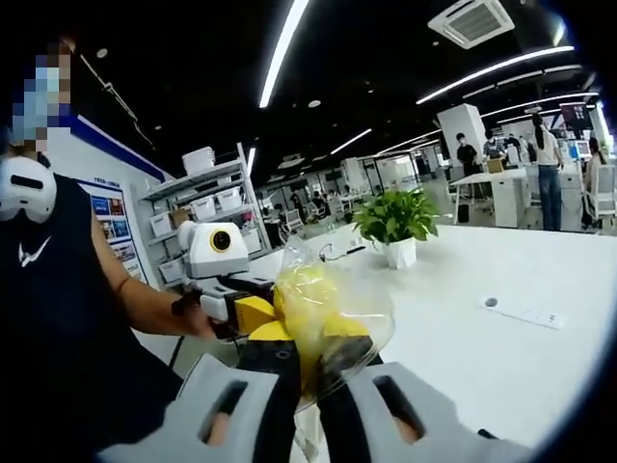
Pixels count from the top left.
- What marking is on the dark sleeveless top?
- Swoosh
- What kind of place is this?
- An open-plan office
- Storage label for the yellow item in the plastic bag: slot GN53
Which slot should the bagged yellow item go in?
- The bagged yellow item should go in slot GN53.
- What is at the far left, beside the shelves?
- It is a person in a dark sleeveless top.
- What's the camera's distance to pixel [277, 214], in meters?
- 5.42 m
